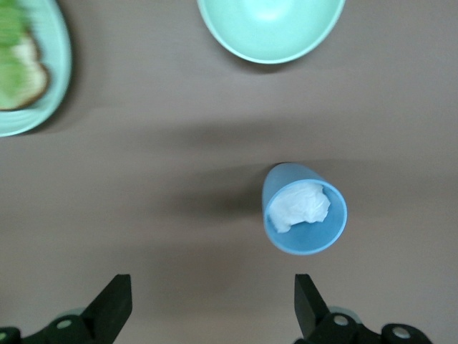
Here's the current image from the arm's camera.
**Question:** How far apart sideways are the gripper tips and the green plate at (50, 31), and in what direction (m)?
**Answer:** 0.188 m to the left

**Question:** Based on this wrist cam shot, is the blue cup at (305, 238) left of where the TCP is now? Answer yes or no.
**Answer:** no

**Question:** If the end effector should aim straight at the green bowl at (265, 31), what in-plane move is needed (m)?
**Answer:** 0.047 m to the right; 0.205 m up

**Question:** How far must I push the gripper forward so the fingertips line up with the green bowl at (265, 31) (m)?
**Answer:** 0.153 m

